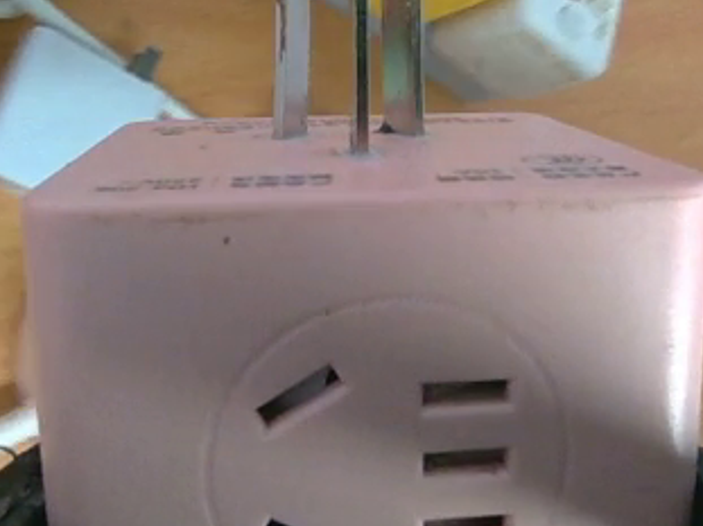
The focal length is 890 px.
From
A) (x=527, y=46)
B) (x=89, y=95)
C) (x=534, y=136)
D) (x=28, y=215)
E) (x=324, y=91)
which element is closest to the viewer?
(x=28, y=215)

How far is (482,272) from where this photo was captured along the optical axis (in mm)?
73

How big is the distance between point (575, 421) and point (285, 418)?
0.082 ft

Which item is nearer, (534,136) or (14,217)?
(534,136)

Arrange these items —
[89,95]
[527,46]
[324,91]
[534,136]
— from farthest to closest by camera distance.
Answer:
1. [324,91]
2. [527,46]
3. [89,95]
4. [534,136]

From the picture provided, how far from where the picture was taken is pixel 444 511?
0.079m

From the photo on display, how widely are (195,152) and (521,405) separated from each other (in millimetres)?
41

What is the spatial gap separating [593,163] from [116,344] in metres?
0.046

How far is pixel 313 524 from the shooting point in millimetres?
78

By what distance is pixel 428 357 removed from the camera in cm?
7.5

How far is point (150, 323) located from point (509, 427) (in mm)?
32

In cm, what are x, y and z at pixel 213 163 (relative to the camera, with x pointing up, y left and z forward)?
(1.0, 1.3, 8.5)

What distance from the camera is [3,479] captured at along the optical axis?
8.0 centimetres

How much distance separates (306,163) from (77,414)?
0.100ft

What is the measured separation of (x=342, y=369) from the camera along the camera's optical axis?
0.074m

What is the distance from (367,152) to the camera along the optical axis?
0.090m

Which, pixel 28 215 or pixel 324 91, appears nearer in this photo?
pixel 28 215

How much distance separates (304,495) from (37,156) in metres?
0.228

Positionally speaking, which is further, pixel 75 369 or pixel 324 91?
pixel 324 91

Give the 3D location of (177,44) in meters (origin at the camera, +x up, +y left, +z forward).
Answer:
(0.086, 0.068, 0.341)

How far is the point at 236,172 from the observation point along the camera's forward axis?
3.15 inches

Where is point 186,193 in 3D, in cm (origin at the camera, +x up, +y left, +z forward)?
(0.6, 1.3, 7.2)

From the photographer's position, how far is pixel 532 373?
0.076 meters
